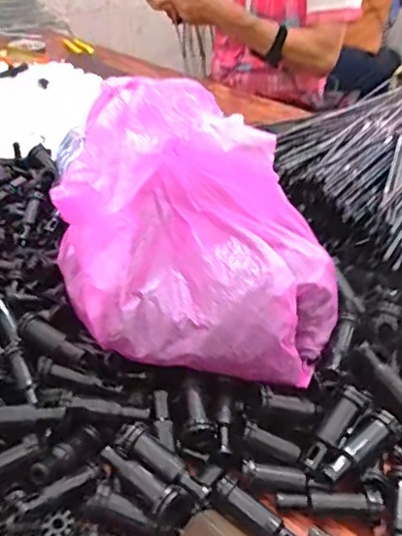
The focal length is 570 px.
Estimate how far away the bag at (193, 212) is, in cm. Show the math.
Opposite edges: (193, 80), (195, 370)
Physical size ≈ 22.8 cm
Size in pixels = √((195 - 193)² + (370 - 80)²) = 290 px
Distance from the camera = focal length × physical size / size in pixels = 570 × 22.8 / 290 = 44.8 cm
